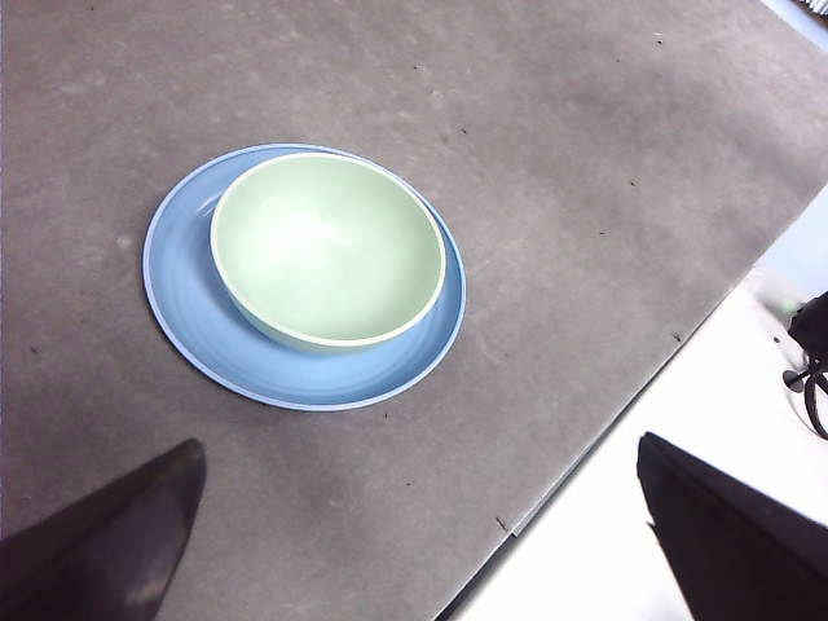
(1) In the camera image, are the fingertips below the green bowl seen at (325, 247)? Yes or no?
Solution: yes
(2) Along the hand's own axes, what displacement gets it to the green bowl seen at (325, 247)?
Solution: 6.9 centimeters to the left / 2.9 centimeters down / 28.9 centimeters forward
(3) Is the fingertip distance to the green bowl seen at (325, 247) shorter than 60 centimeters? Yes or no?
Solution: yes
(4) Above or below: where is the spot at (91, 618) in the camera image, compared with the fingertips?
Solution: below
